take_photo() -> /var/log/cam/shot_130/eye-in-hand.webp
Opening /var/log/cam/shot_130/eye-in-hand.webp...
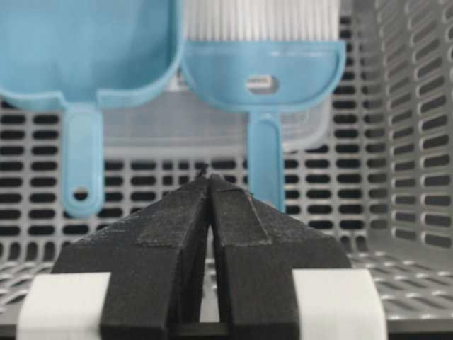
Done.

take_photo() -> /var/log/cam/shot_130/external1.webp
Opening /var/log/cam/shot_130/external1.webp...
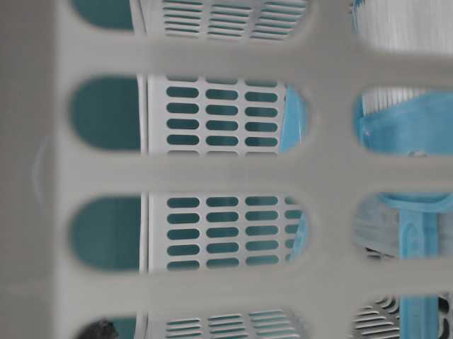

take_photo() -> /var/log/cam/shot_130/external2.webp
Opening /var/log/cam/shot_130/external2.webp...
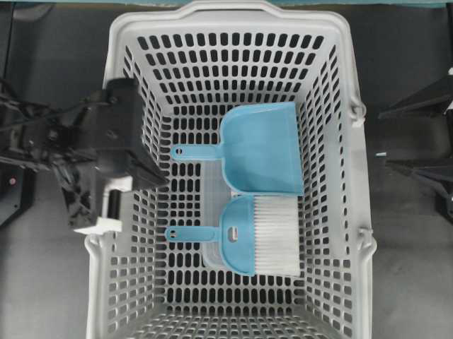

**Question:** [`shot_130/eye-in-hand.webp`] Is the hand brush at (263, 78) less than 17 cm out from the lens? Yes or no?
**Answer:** No.

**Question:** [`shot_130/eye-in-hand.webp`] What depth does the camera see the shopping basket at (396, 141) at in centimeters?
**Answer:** 39.9 cm.

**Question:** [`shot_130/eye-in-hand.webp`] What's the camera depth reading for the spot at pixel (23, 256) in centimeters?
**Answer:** 36.5 cm.

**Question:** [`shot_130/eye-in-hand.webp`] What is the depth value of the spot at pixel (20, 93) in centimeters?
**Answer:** 32.6 cm.

